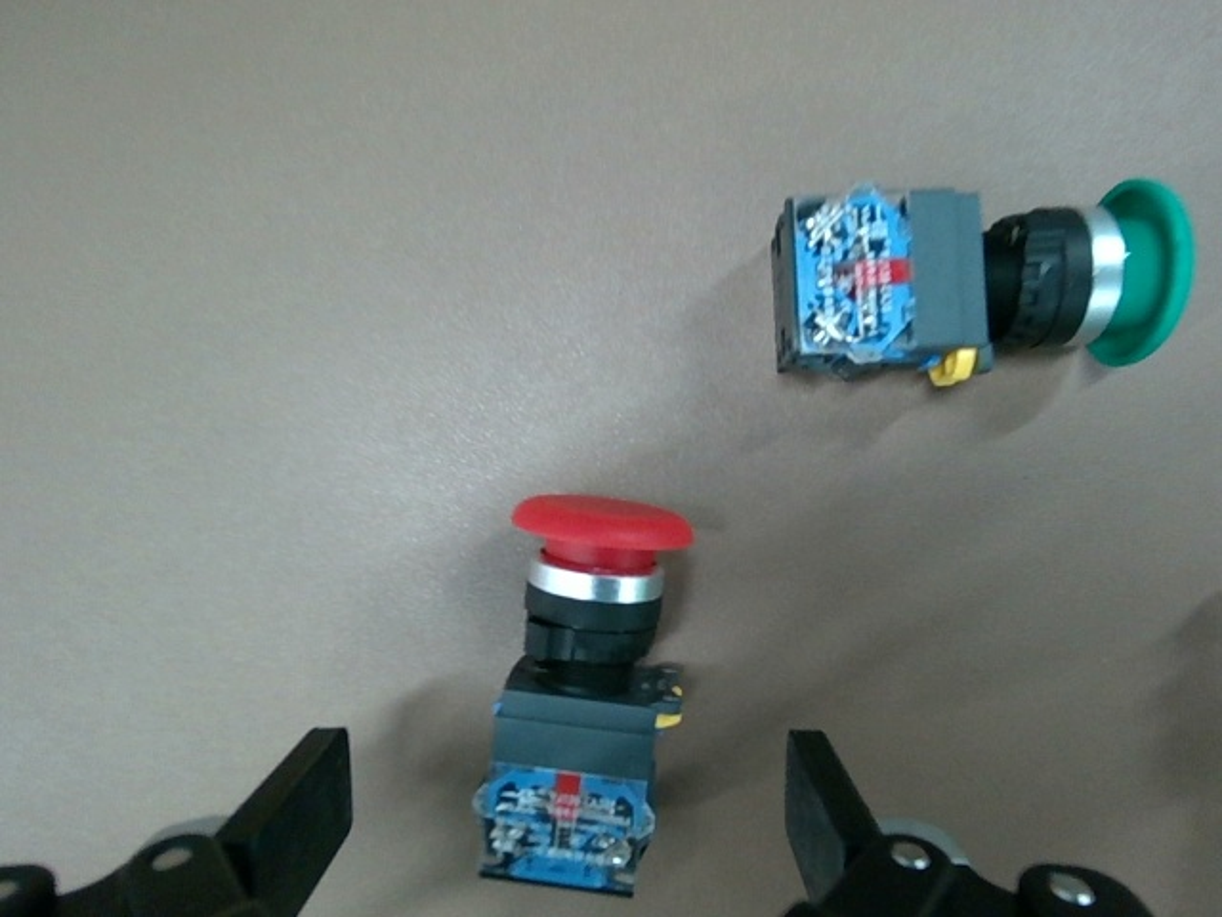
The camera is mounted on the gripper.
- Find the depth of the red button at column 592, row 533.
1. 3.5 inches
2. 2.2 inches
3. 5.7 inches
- 3
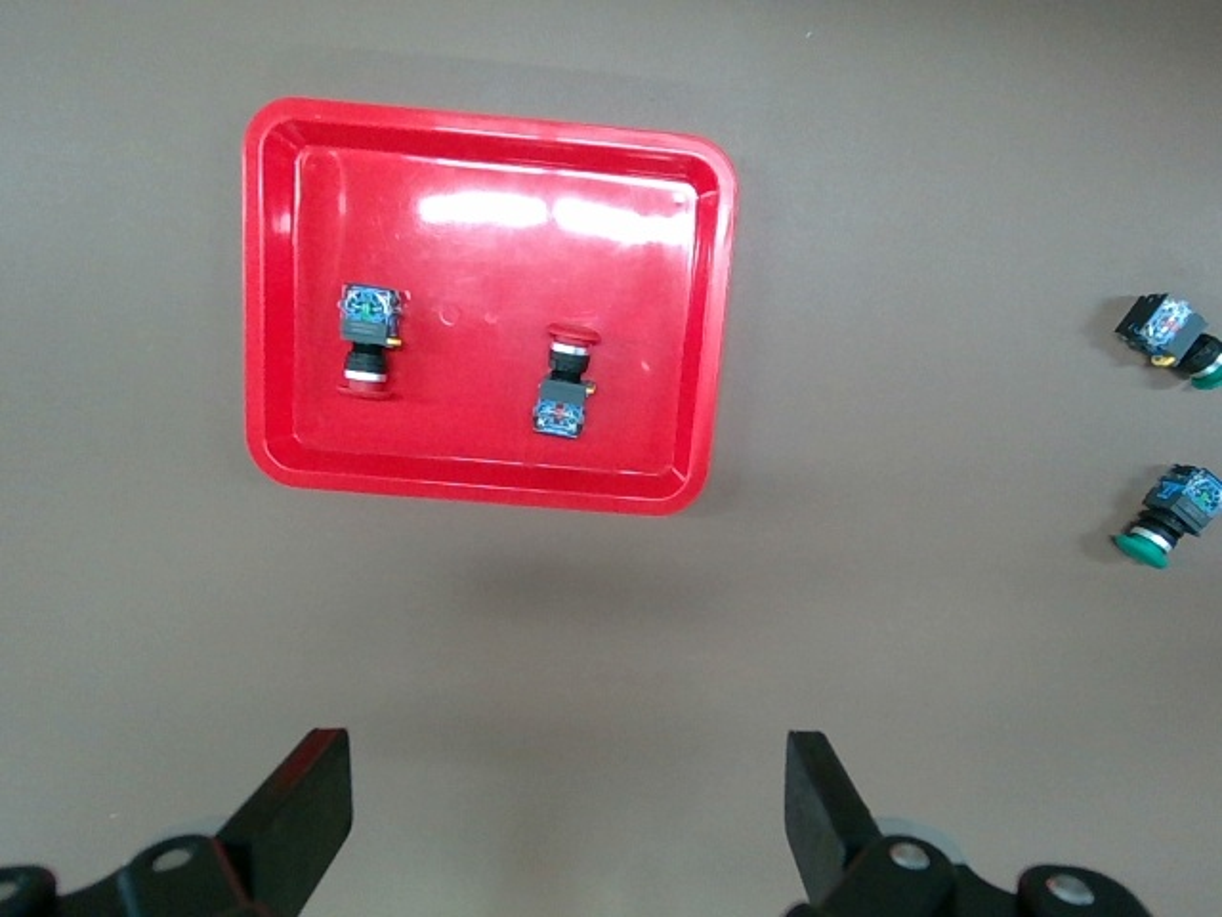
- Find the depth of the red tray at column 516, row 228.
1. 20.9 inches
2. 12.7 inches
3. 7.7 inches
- 1
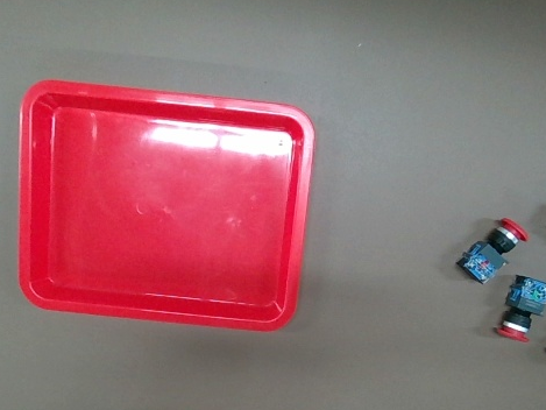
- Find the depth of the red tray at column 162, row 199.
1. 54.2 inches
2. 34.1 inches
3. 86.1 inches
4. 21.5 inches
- 4
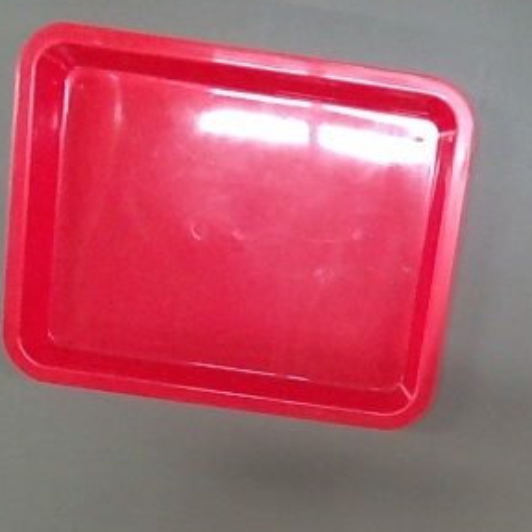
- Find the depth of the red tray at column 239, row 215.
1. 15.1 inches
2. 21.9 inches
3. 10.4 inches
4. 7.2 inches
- 2
